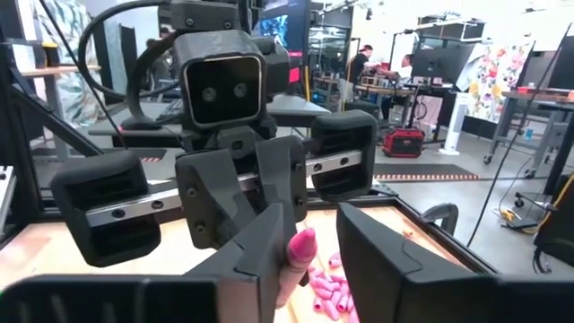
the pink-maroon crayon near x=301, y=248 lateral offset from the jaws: left 0.6 cm
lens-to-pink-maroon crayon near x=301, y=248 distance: 8.0 cm
